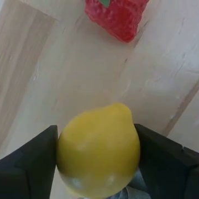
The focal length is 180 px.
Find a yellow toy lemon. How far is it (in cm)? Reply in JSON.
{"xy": [100, 149], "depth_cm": 8.2}
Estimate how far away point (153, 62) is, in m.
0.106
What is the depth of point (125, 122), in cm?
8.9
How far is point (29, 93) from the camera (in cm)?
12.4
